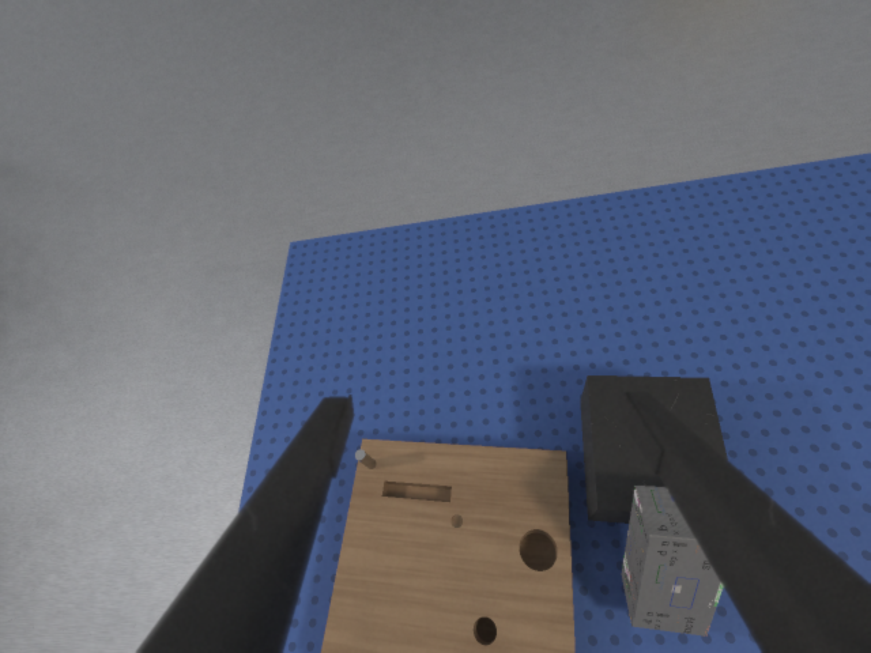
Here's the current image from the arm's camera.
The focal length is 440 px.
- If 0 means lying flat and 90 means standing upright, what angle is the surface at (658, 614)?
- approximately 58 degrees
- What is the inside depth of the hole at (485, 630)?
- approximately 2 centimetres
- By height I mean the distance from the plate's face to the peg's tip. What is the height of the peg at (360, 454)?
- approximately 3 centimetres
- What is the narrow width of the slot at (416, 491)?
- approximately 1 centimetre
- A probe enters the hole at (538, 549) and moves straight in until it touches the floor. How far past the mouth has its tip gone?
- approximately 2 centimetres
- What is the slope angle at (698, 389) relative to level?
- approximately 0 degrees
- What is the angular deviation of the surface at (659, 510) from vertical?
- approximately 58 degrees
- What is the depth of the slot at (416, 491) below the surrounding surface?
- approximately 1 centimetre
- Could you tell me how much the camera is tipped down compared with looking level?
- approximately 57 degrees
